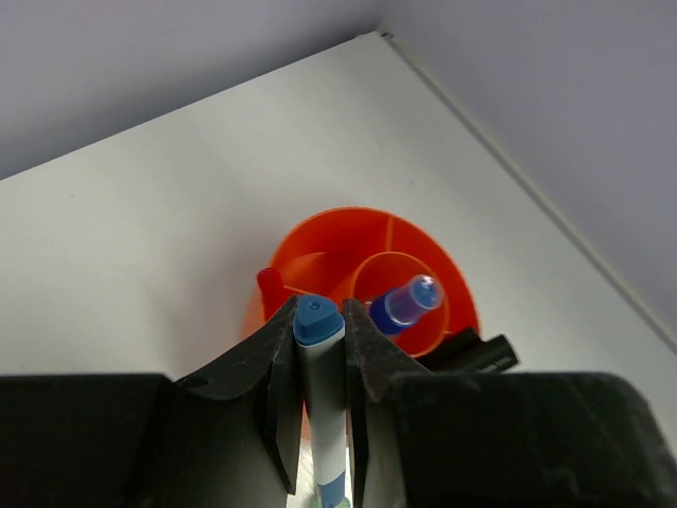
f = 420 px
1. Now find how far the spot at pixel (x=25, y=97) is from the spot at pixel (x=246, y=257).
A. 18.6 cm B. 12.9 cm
A. 18.6 cm
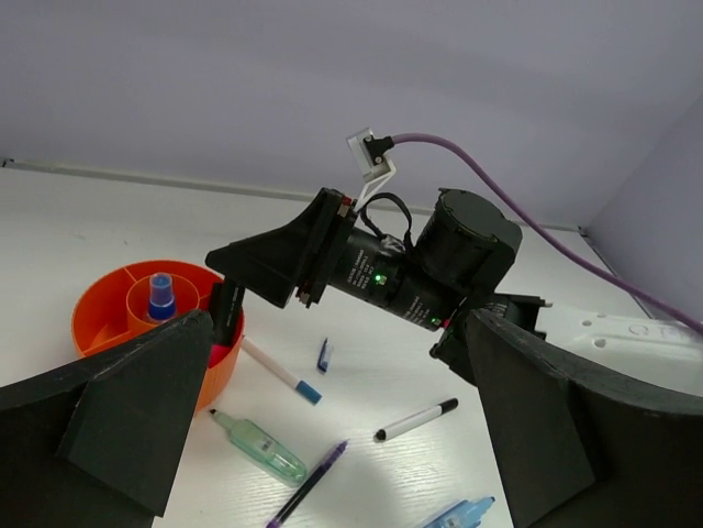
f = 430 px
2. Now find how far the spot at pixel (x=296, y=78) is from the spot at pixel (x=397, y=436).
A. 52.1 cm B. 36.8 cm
A. 52.1 cm
